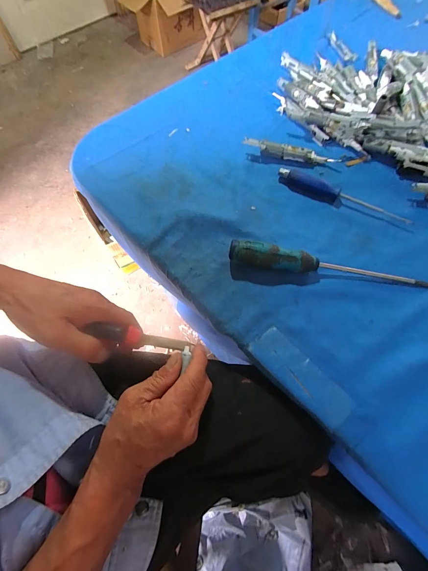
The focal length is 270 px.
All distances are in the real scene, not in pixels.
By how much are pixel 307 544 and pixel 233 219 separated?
832 mm

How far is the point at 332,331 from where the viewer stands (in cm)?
31.2

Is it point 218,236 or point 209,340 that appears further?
point 209,340

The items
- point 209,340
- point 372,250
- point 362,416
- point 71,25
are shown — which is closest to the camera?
point 362,416

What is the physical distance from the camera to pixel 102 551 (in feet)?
0.797

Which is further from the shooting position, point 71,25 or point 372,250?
point 71,25

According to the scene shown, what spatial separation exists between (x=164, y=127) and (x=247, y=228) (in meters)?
0.244

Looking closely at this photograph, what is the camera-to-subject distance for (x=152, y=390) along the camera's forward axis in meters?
0.279

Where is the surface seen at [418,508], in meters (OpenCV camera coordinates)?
(0.182, 0.198, 0.244)

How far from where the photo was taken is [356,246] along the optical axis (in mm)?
363

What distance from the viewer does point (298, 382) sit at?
0.950 ft

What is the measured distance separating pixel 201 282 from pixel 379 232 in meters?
0.249

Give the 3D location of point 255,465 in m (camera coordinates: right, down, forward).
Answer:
(0.046, 0.199, 0.303)

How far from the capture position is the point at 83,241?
1.126 metres

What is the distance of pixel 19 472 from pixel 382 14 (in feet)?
3.356

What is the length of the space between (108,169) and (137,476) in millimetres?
409

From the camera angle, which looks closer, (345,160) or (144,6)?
(345,160)

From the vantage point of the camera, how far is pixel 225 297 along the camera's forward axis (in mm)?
331

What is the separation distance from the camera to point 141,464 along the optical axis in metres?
0.260

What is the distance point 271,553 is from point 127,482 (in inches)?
27.78

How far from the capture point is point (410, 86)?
1.459 ft

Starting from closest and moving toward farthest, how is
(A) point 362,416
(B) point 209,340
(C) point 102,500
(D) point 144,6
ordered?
(C) point 102,500 < (A) point 362,416 < (B) point 209,340 < (D) point 144,6

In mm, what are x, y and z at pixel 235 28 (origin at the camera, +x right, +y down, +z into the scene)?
(118, -1389, 1487)
